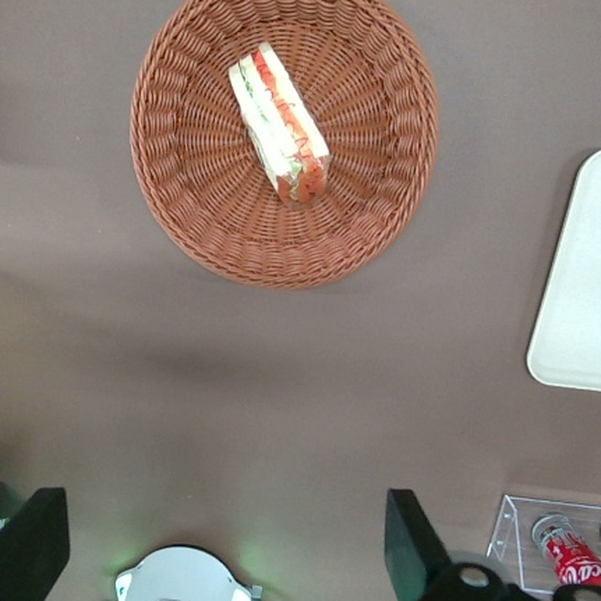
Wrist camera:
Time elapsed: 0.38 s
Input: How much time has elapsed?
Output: The time elapsed is 0.38 s.
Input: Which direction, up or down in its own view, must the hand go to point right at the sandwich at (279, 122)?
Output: Needs to go up.
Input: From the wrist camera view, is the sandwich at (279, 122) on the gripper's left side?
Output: no
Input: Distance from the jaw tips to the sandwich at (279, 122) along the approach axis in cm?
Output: The sandwich at (279, 122): 33.0 centimetres.
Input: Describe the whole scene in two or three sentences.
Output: A round brown wicker basket holding a wrapped sandwich sits on a plain grey-brown surface. A white tray or board is partly visible at the right edge, and a red can lies in a clear container at the lower right. Dark gripper parts and a rounded white object appear along the bottom edge.
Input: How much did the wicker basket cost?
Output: The photo doesn't show what the basket cost, so I can't tell.
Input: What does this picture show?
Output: It shows a view from above of a wrapped sandwich in a round wicker basket, with a white tray or board, a red can in a clear container and parts of a gripper around the edges.
